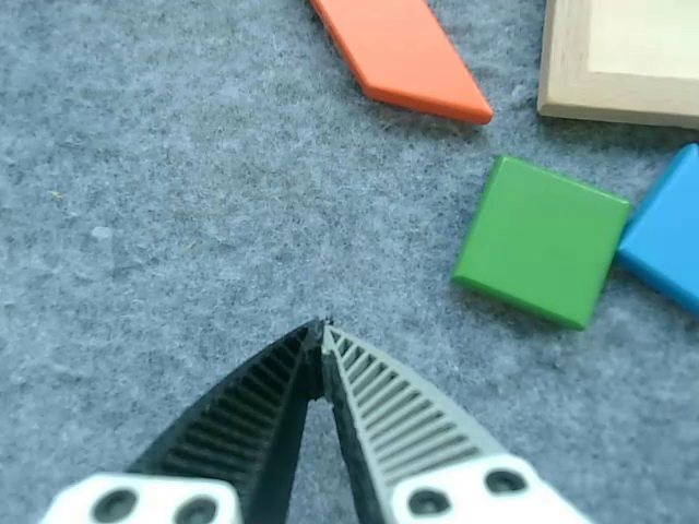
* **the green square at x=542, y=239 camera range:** 124 millimetres
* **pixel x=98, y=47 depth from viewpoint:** 148 millimetres
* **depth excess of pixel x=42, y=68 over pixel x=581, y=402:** 21 millimetres
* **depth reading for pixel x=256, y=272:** 139 millimetres
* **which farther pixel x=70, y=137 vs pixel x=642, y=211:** Pixel x=70, y=137
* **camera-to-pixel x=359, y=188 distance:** 139 millimetres
